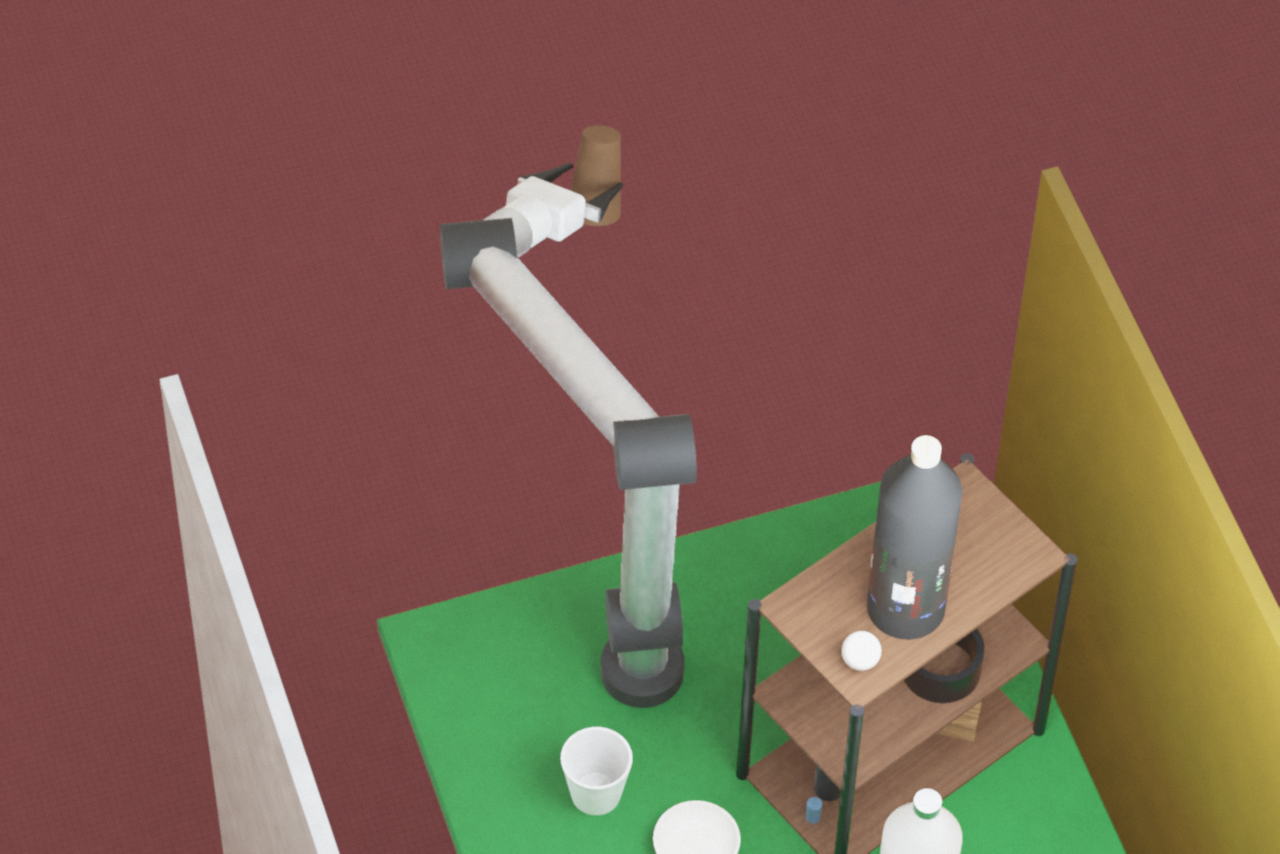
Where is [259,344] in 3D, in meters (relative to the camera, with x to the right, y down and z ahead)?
(-0.588, -0.127, 6.437)

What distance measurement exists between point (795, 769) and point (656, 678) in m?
0.199

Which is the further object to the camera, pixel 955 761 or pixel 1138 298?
pixel 1138 298

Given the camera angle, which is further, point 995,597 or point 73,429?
point 73,429

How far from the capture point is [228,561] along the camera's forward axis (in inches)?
173.69

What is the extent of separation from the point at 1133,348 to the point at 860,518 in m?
0.621

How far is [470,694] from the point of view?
16.415 ft

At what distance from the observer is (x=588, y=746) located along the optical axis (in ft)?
16.081

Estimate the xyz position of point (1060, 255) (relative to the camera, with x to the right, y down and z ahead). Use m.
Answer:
(0.484, -0.197, 4.795)

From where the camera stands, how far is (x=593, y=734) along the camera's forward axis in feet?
16.034

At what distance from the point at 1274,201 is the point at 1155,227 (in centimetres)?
20.1

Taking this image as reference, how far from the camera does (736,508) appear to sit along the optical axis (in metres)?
6.278

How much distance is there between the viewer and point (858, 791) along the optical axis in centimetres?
493.0

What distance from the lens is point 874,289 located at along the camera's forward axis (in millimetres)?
6517

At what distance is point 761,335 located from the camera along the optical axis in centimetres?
646.3

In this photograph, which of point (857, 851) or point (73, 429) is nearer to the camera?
point (857, 851)

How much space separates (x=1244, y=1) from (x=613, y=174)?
86.22 inches
